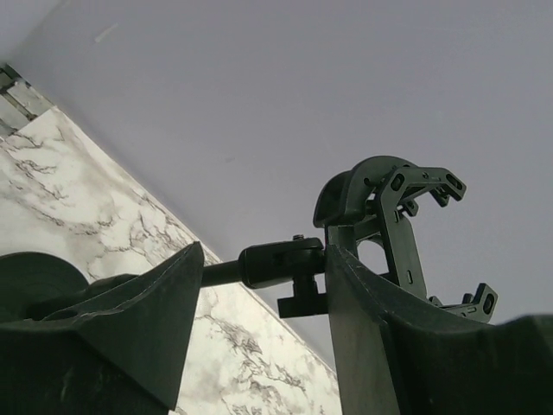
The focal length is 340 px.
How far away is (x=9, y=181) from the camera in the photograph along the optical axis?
30.6cm

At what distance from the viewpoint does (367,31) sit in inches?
11.17

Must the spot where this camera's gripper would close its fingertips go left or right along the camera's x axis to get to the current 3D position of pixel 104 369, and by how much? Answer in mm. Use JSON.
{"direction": "left", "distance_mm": 27}

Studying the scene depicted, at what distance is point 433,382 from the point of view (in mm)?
54

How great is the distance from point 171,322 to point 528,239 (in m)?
0.455

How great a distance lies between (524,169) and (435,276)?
19.4 cm

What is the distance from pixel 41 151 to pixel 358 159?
1.083ft

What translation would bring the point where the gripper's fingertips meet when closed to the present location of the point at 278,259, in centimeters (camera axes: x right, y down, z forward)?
(0.6, 0.3, 0.3)

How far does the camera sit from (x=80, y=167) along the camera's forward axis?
0.371m

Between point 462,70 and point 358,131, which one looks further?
point 358,131

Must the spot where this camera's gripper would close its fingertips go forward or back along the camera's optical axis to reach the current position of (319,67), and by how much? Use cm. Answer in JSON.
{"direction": "forward", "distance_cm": 16.2}

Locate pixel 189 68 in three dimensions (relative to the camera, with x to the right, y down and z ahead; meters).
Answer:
(-0.088, -0.141, 0.333)

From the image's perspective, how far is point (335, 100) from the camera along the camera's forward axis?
0.331 meters

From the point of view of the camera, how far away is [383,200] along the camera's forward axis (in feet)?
0.530

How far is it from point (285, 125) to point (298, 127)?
1.4 cm

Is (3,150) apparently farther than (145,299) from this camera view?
Yes

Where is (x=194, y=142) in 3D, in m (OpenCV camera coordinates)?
(-0.097, -0.080, 0.392)

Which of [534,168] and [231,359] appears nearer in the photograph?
[534,168]

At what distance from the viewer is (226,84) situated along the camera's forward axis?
1.109 ft

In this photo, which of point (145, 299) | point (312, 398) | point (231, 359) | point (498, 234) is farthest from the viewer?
point (312, 398)

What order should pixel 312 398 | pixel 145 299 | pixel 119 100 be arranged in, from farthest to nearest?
pixel 312 398, pixel 119 100, pixel 145 299

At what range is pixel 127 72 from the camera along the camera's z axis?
34.5cm

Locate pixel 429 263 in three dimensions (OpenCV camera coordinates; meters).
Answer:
(0.209, 0.072, 0.467)

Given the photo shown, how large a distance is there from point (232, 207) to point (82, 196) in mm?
177

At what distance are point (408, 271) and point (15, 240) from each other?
32.5 centimetres

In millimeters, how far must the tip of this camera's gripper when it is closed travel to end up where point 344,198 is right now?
49

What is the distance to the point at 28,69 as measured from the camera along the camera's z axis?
0.355 meters
